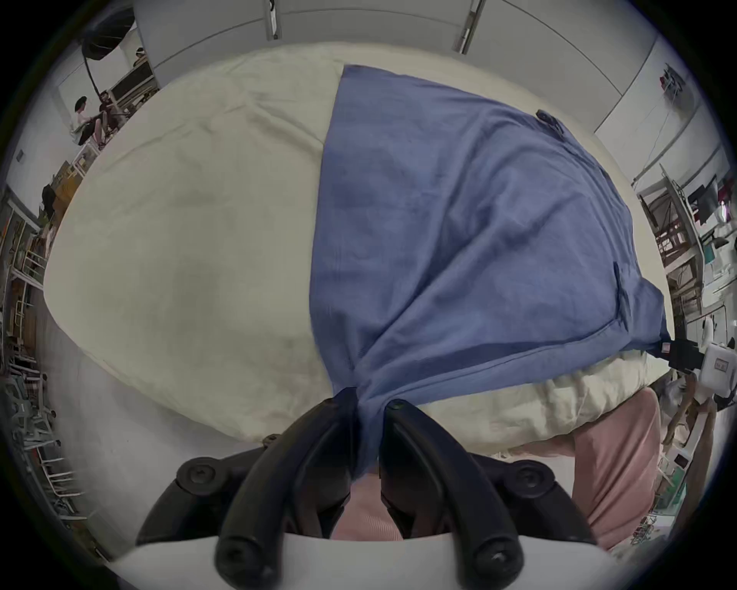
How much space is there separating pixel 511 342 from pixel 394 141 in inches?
8.57

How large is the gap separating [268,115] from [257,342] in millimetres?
268

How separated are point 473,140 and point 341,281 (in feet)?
0.735

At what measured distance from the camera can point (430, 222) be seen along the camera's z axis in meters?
0.165

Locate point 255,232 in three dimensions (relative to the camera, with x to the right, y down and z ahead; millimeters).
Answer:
(-91, -51, 157)

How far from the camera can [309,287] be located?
6.02 inches

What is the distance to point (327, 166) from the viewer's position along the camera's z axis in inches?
6.92

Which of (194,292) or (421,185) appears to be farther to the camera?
(421,185)

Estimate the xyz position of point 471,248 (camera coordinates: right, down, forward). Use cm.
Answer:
(8.6, -4.0, 16.7)

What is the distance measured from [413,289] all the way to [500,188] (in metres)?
0.158

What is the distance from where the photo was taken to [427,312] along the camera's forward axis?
0.500 ft

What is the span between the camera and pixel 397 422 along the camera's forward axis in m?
0.076

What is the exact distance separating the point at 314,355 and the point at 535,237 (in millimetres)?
242

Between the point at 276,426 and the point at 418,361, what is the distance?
11.8cm

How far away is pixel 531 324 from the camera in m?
0.158

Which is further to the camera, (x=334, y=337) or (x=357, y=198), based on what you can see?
(x=357, y=198)

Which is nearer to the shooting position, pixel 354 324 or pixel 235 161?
pixel 354 324

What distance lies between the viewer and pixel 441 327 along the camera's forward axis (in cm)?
15.2

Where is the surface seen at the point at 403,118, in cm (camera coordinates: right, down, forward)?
(4.0, -20.5, 19.5)

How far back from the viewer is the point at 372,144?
7.15 inches

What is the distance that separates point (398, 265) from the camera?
0.516ft
